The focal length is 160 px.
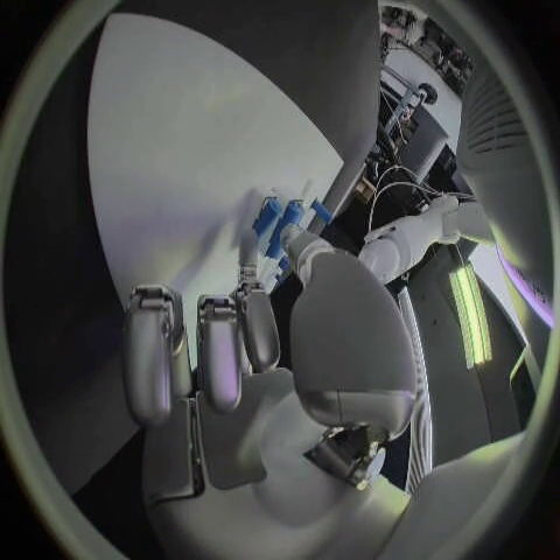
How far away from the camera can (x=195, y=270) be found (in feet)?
0.403

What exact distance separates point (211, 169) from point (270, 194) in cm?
7.6

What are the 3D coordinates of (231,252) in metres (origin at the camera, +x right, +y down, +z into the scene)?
(-0.045, -0.022, 0.156)

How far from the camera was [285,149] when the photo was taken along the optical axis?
0.121 metres

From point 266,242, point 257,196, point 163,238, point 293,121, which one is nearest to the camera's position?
point 163,238

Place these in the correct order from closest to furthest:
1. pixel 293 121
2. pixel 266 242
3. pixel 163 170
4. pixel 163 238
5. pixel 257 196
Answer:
pixel 163 170
pixel 163 238
pixel 293 121
pixel 257 196
pixel 266 242

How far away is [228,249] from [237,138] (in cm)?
8.5

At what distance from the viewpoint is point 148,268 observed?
3.15 inches

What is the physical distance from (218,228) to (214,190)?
0.030 metres

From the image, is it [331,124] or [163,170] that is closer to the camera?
[163,170]

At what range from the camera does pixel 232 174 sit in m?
0.096

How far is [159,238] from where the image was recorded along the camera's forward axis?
76 mm

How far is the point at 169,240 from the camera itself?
0.084 m

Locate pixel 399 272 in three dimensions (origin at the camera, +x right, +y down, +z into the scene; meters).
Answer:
(0.304, -0.014, 0.316)

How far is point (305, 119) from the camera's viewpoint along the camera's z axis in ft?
0.366

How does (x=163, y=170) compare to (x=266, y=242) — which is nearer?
(x=163, y=170)

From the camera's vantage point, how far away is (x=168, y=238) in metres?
0.082

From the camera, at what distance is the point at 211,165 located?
3.07 inches

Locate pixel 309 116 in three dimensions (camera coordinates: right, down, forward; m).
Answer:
(0.031, -0.120, 0.112)

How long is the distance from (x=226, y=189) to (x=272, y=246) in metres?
0.088

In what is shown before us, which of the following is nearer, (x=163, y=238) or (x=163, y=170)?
(x=163, y=170)

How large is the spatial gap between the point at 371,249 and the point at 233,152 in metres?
0.350
